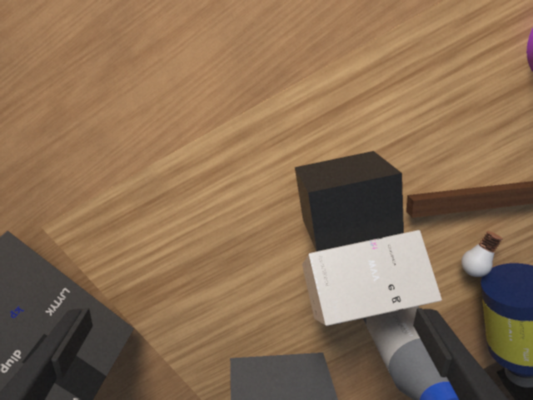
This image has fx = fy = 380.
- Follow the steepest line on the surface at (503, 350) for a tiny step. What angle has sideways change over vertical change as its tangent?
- 26 deg
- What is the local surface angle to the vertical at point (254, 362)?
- 0 deg
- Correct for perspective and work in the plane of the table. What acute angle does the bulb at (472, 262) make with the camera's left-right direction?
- 69 deg
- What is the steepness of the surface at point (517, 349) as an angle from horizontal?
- 41 deg
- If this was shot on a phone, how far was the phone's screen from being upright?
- 66 deg
